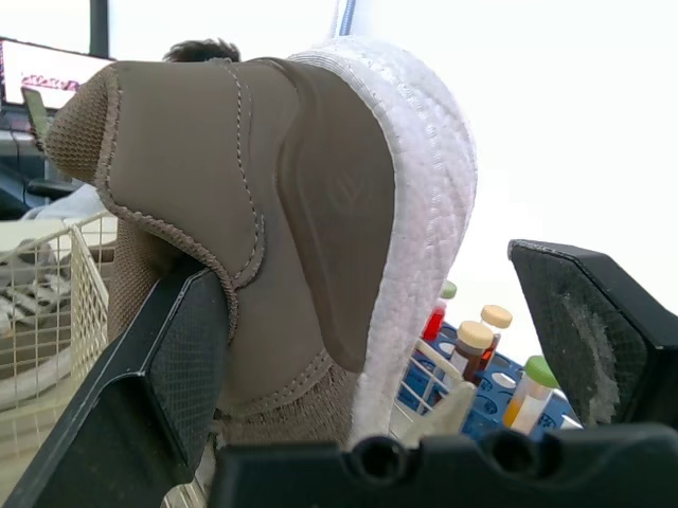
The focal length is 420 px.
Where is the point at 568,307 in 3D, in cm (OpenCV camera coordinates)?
(4.4, 1.1, 7.8)

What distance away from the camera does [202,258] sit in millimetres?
78

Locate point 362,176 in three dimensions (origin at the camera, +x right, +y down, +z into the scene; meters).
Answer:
(0.006, -0.019, 0.102)

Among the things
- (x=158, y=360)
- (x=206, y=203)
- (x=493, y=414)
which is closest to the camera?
(x=158, y=360)

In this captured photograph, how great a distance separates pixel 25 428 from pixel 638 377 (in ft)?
1.377

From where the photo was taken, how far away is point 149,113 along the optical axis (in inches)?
3.17

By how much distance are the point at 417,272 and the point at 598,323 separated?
0.166ft

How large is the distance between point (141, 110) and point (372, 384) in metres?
0.084

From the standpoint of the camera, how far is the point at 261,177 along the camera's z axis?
0.098 m

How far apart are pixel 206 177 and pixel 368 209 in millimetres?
38

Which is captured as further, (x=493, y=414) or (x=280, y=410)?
(x=493, y=414)

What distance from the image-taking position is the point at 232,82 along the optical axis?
0.097m

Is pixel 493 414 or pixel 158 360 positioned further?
pixel 493 414

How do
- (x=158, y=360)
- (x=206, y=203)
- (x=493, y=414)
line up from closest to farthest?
(x=158, y=360), (x=206, y=203), (x=493, y=414)

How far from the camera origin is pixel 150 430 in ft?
0.212

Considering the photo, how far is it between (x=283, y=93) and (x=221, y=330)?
6.2 cm

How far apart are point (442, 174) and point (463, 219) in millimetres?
16

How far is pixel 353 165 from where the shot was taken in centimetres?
10.3

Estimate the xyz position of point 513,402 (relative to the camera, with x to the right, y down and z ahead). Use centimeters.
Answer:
(17.0, 14.9, 40.2)

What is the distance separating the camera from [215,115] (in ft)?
0.301

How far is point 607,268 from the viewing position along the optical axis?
7.4cm

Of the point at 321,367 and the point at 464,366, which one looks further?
the point at 464,366

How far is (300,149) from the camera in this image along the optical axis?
3.91 inches
